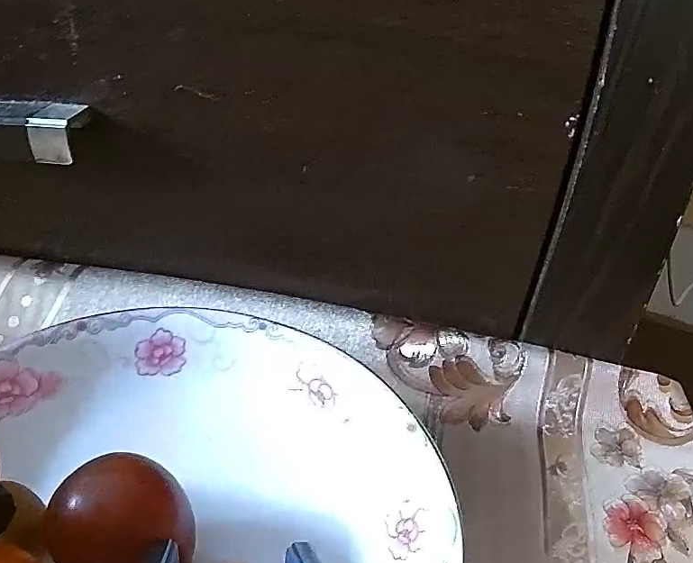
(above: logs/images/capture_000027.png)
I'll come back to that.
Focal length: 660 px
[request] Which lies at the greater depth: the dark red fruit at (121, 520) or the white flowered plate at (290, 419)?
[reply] The white flowered plate, I'd say.
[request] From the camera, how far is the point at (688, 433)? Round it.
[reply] 26 cm.
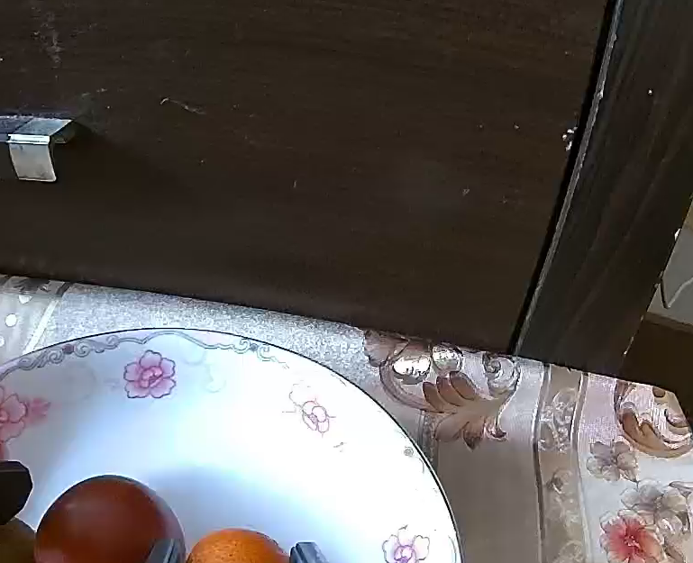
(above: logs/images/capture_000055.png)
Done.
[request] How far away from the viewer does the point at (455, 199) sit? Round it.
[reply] It's 24 cm away.
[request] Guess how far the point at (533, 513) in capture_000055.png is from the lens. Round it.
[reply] 22 cm, roughly.
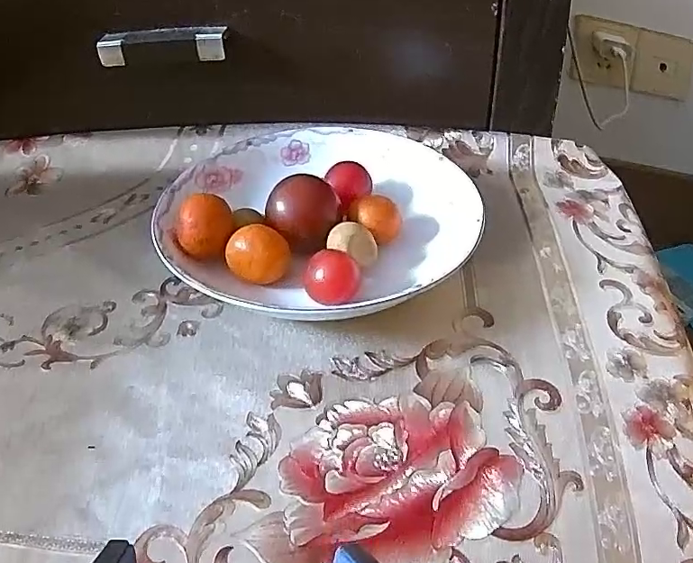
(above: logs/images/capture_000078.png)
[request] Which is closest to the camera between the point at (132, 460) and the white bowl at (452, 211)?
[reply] Should be the point at (132, 460).
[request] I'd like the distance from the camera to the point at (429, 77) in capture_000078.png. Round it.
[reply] The depth is 46 cm.
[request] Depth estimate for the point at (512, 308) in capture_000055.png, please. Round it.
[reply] 26 cm from the camera.
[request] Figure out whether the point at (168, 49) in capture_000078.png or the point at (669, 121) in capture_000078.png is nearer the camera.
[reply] The point at (168, 49) in capture_000078.png is closest.
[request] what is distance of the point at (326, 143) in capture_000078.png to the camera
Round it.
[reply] Somewhere near 44 cm.
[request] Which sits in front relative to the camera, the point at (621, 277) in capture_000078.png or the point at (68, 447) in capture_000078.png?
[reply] It's the point at (68, 447) in capture_000078.png.
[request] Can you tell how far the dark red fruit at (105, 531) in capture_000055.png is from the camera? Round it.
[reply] The depth is 15 cm.
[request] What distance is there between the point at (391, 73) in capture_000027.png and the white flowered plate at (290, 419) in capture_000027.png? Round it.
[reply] roughly 13 cm
